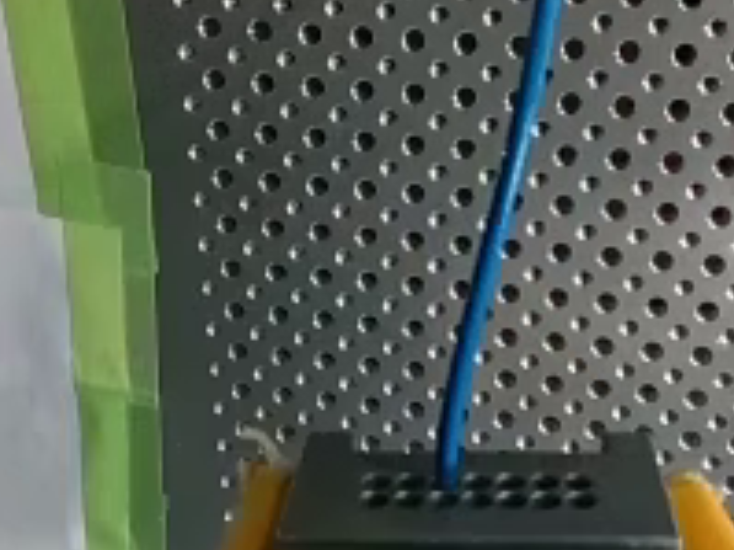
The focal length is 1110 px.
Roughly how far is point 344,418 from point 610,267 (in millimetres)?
141

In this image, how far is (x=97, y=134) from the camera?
47.2 cm

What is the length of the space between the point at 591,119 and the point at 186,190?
0.557 feet

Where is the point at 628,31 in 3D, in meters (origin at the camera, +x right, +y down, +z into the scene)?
(0.095, -0.088, 0.401)

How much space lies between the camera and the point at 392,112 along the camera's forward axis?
435 millimetres

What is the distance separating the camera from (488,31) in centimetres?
41.4

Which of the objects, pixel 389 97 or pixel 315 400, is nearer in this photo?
pixel 389 97

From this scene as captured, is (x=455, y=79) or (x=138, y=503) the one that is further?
(x=138, y=503)

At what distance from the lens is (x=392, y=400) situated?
48.6cm

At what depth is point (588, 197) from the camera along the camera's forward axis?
1.406ft

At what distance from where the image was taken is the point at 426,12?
0.42 metres

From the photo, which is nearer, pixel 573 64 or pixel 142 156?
pixel 573 64

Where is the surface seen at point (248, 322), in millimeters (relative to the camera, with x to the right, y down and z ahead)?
(-51, 21, 490)

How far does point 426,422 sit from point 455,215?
9.9 cm

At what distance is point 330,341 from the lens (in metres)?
0.48

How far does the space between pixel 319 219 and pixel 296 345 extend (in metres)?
0.06

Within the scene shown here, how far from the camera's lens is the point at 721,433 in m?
0.45
